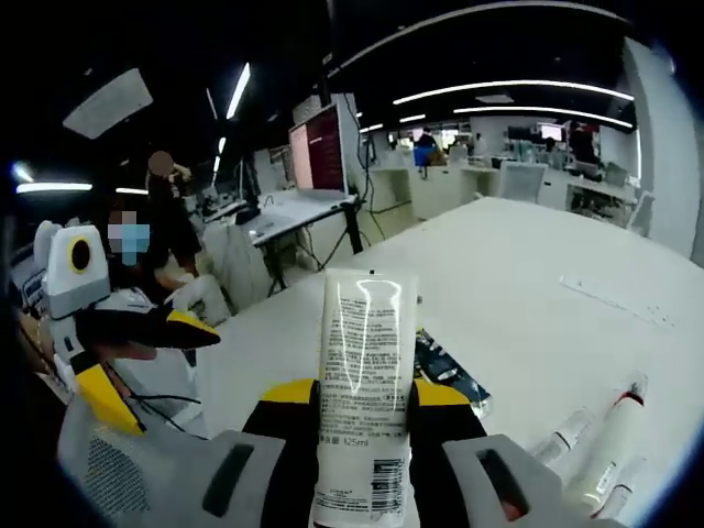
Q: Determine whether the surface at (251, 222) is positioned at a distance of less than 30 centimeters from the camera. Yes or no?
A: no
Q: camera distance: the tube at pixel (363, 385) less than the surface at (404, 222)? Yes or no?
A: yes
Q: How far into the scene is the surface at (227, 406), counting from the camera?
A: about 23.4 centimeters
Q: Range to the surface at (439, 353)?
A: about 26.6 centimeters
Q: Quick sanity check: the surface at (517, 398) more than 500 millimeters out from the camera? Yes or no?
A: no
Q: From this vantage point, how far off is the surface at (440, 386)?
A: about 9.5 centimeters
